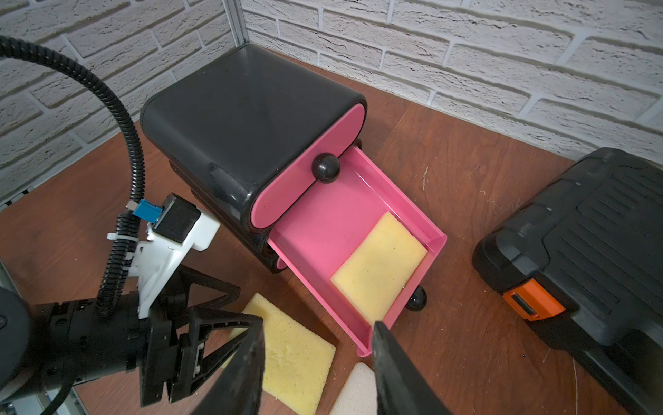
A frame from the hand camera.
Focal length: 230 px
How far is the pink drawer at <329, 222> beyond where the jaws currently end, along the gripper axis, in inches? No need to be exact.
8 inches
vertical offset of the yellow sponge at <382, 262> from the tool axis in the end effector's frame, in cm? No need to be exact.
10 centimeters down
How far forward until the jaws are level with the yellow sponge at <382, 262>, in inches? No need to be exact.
7 inches
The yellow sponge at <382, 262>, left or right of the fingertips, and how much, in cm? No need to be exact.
8 centimeters right
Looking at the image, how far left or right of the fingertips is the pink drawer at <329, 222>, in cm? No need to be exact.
1 centimeter right
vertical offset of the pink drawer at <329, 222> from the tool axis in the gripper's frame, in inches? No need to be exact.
3 inches down
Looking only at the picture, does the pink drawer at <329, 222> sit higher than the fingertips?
yes
